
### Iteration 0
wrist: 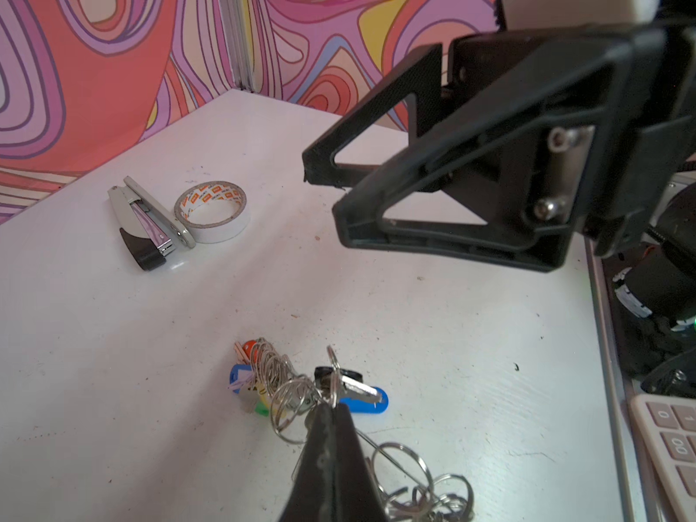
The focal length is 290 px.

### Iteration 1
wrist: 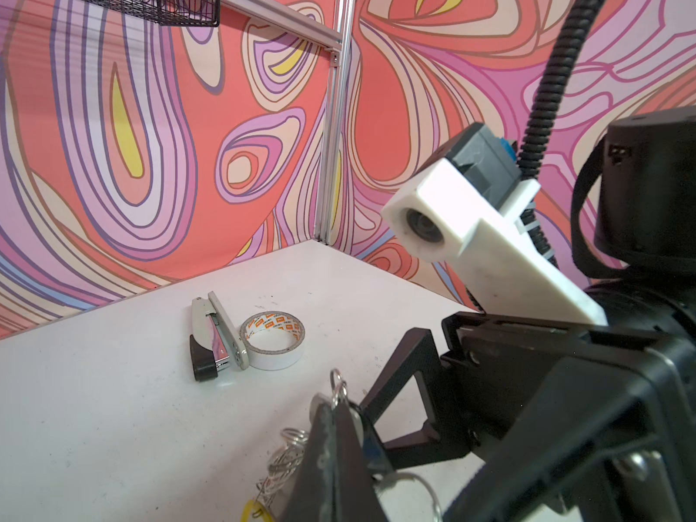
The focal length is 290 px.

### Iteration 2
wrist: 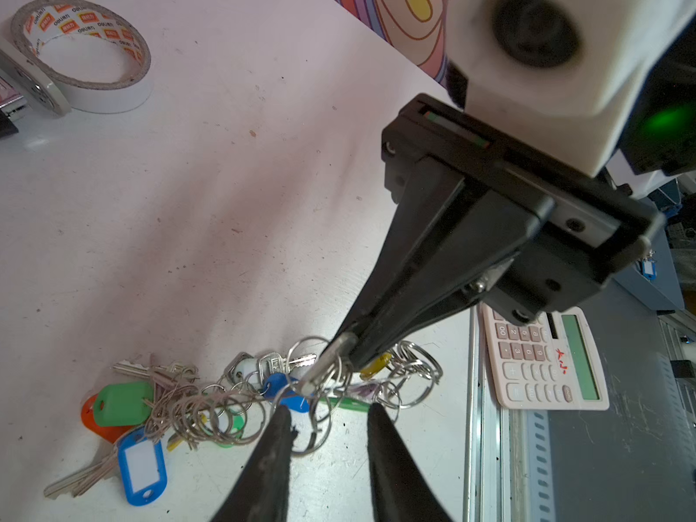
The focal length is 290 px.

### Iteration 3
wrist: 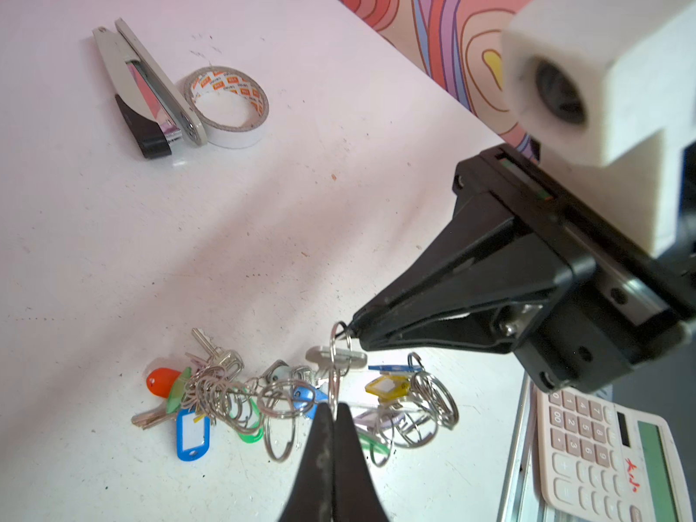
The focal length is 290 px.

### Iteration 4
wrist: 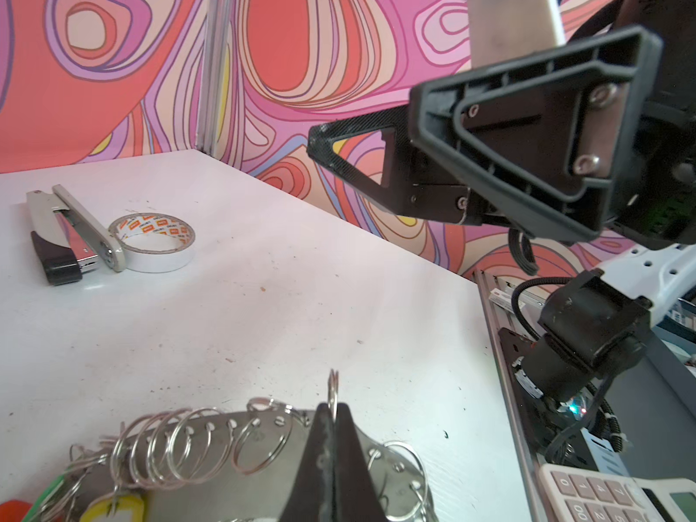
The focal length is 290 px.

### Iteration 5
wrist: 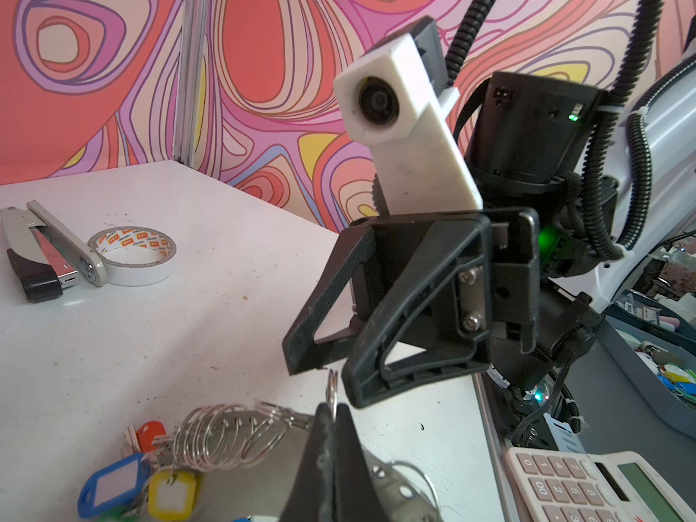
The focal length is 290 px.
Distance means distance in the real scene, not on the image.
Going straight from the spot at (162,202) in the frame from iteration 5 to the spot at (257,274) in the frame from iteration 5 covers 23.7 cm.
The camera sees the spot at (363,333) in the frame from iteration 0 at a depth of 30.0 cm.
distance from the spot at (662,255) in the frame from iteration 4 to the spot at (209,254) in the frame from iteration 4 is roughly 51.3 cm
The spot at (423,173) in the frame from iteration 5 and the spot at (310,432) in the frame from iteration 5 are 11.5 cm apart.
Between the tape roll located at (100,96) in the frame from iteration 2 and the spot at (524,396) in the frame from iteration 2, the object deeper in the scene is the spot at (524,396) in the frame from iteration 2.
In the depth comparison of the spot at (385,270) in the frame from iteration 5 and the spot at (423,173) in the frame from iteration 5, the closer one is the spot at (423,173) in the frame from iteration 5.
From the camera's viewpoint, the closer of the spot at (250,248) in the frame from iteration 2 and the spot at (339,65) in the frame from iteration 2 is the spot at (250,248) in the frame from iteration 2.
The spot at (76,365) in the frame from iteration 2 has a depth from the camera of 18.4 cm.
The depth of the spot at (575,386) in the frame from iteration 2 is 37.9 cm.
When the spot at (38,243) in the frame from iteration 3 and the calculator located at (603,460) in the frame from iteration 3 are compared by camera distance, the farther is the calculator located at (603,460) in the frame from iteration 3.
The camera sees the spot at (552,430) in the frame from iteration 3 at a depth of 33.6 cm.
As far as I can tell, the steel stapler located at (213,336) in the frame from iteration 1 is 37.5 cm from the camera.
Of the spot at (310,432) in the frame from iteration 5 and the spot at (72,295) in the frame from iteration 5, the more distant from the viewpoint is the spot at (72,295) in the frame from iteration 5.
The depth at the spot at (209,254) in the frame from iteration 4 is 38.6 cm.
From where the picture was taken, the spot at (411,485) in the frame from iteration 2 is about 6.5 cm away.
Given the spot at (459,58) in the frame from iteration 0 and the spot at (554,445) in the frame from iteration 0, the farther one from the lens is the spot at (554,445) in the frame from iteration 0.
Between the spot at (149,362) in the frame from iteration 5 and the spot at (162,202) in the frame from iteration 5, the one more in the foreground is the spot at (149,362) in the frame from iteration 5.
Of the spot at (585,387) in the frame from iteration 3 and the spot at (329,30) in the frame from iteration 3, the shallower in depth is the spot at (585,387) in the frame from iteration 3.
